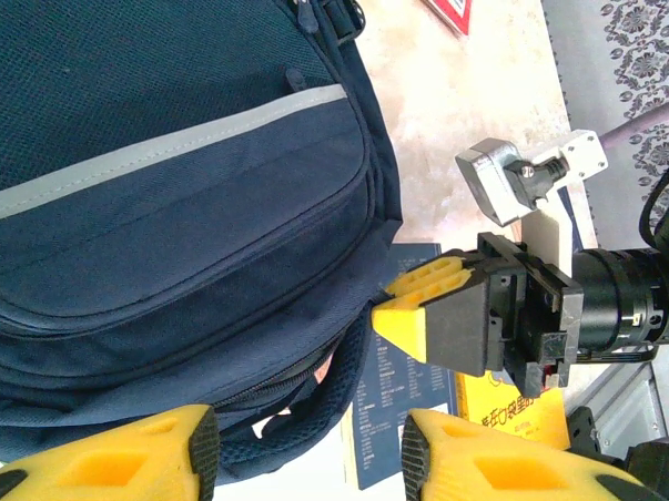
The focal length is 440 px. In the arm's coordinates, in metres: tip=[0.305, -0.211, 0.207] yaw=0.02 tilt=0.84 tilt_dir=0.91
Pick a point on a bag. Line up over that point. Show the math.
Bag: pixel (179, 207)
Going straight down, the gripper lands at: (173, 388)
Offset right in the picture ≈ 0.001 m
Offset up in the picture ≈ 0.075 m
Picture right, in the arm's axes = (cos(yaw), sin(yaw)) = (cos(0.02), sin(0.02)) = (1.000, 0.020)
Picture up, in the arm's axes = (-sin(yaw), cos(yaw)) = (-0.020, 1.000)
Move = offset right * picture right + offset up * picture up = 0.001 * (1.000, 0.020) + 0.075 * (-0.020, 1.000) = (-0.001, 0.075) m
Goal = tip + move = (0.305, -0.211) + (-0.001, 0.075) = (0.304, -0.136) m
Length of the move = sqrt((-0.001)^2 + 0.075^2) = 0.075 m
Lined up before moving (within 0.02 m)? 0.075 >= 0.02, so no
